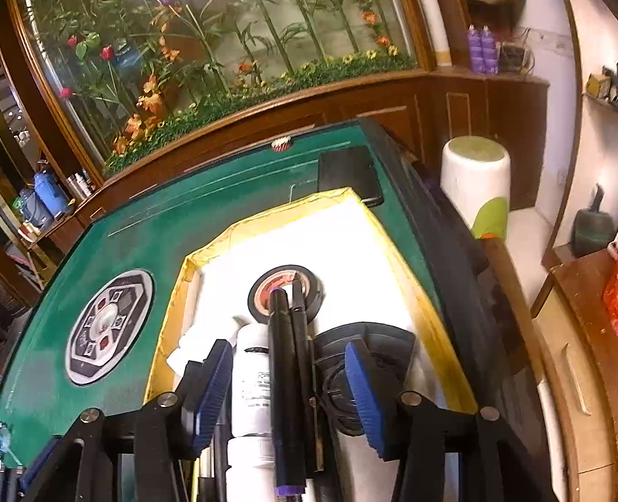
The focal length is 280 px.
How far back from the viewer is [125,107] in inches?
41.46

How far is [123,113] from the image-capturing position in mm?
1074

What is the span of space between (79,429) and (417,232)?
0.894ft

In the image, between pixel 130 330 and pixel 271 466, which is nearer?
pixel 271 466

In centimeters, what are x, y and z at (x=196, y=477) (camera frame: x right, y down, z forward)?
(-6.8, 14.0, 11.8)

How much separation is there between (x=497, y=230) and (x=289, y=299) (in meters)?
1.043

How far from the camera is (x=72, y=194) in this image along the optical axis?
49.18 inches

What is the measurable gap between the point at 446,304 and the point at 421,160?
1.241 m

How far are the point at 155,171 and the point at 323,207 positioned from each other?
1.295 m

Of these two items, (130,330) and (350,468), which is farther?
(130,330)

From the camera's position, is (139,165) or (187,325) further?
(139,165)

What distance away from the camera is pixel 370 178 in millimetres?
329

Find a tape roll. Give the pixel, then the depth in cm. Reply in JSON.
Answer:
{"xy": [287, 292], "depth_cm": 22.3}

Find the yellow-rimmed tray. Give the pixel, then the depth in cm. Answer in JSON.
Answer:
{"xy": [382, 237], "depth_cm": 19.1}

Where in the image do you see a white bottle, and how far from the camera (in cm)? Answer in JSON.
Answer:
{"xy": [252, 388], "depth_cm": 14.8}

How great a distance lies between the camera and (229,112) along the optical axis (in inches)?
44.51

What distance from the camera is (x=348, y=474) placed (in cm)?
11.8

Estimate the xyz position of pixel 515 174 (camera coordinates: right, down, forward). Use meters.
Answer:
(1.034, -0.399, 1.055)

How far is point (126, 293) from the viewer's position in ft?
1.060

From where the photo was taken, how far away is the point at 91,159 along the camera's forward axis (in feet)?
3.833
